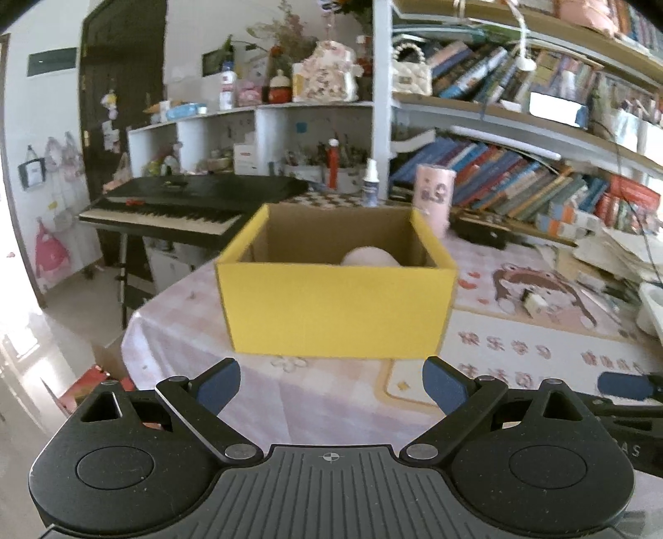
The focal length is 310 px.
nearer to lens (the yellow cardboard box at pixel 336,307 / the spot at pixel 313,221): The yellow cardboard box at pixel 336,307.
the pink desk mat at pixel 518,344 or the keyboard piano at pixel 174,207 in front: The pink desk mat.
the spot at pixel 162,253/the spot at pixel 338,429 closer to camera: The spot at pixel 338,429.
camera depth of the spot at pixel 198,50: 40.4 in.
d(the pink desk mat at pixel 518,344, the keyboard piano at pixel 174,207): 36.3 in.
